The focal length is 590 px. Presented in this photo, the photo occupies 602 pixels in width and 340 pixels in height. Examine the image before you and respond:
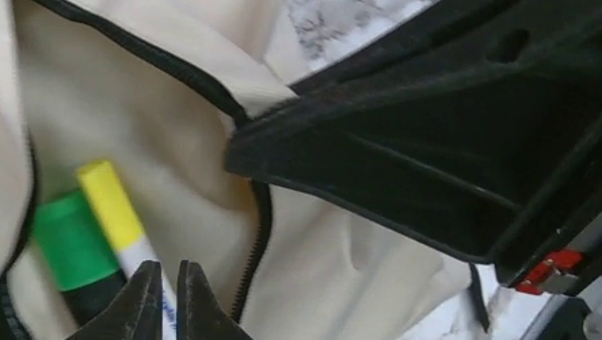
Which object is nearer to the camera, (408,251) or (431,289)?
(408,251)

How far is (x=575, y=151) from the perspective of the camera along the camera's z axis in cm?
14.3

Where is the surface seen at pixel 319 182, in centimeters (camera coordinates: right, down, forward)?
(0.5, 0.4, 17.6)

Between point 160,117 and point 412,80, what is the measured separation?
0.10m

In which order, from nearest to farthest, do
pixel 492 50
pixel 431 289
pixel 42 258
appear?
pixel 492 50 < pixel 42 258 < pixel 431 289

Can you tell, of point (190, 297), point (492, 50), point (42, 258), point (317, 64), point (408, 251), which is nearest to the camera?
point (190, 297)

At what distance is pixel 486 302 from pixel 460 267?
0.21 meters

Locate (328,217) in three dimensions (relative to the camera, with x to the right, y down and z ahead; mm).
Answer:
(10, 18, 230)

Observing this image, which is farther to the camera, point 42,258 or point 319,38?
point 319,38

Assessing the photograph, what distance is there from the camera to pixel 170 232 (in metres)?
0.23

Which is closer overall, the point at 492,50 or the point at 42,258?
the point at 492,50

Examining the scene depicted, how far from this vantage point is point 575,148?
0.14m

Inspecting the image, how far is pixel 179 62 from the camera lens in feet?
0.54

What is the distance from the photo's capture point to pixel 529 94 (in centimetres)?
14.9

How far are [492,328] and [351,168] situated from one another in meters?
0.41

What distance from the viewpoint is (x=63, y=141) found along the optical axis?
0.700 ft

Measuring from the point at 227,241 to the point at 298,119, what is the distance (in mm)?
86

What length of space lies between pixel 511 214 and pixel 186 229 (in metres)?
0.12

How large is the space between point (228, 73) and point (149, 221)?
0.291ft

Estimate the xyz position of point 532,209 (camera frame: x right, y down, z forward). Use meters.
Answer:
(0.056, 0.010, 0.156)

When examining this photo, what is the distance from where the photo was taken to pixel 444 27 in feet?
0.50

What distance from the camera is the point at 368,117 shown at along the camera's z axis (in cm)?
15.8

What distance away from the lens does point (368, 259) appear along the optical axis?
0.23m
